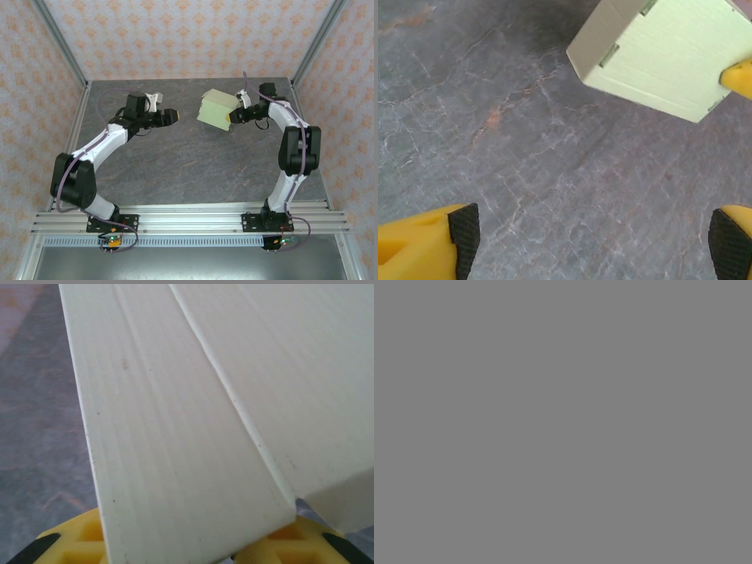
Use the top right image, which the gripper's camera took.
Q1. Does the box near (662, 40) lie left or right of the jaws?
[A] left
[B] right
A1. B

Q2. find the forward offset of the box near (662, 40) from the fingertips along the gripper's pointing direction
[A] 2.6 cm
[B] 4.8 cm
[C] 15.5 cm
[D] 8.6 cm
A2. C

